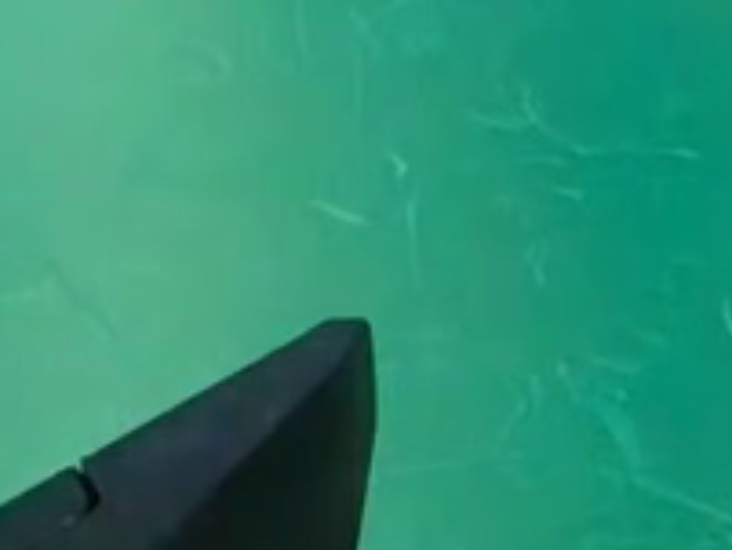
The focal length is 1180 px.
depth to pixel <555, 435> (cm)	32.2
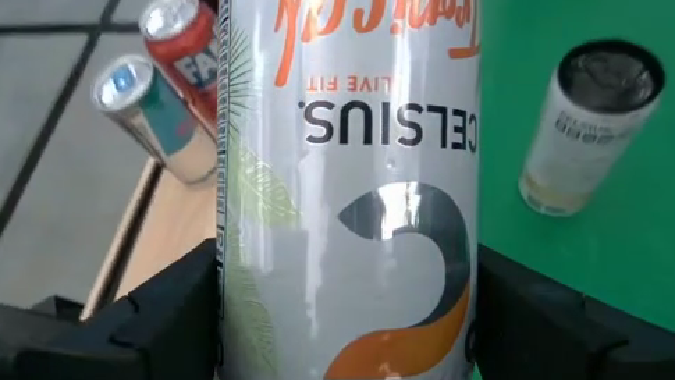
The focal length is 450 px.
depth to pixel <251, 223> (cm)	7.9
